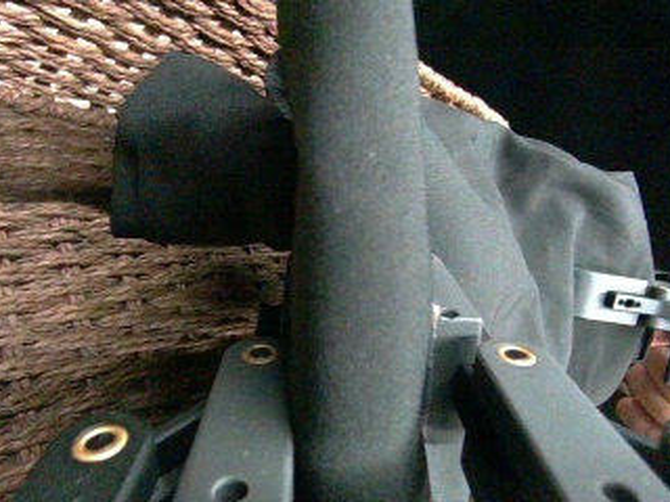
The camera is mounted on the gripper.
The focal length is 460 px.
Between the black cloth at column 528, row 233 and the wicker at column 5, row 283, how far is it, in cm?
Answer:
Straight line: 22.9cm.
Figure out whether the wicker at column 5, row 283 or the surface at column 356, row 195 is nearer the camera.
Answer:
Closer: the surface at column 356, row 195
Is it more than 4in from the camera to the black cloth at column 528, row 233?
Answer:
yes
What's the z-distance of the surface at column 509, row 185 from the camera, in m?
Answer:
0.234m from the camera.
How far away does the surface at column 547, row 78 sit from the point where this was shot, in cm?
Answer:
Roughly 122.3cm from the viewpoint.
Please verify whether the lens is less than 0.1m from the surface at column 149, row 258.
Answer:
no
